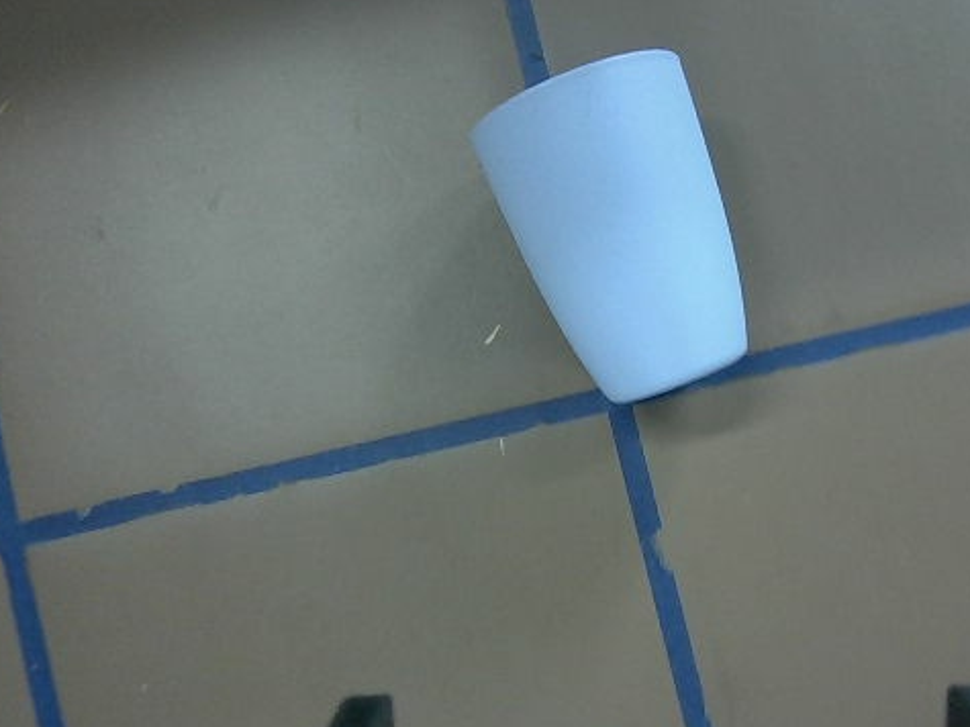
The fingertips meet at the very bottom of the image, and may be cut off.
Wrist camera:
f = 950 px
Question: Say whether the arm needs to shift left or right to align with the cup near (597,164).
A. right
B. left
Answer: B

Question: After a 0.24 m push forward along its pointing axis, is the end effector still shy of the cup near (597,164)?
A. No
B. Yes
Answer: A

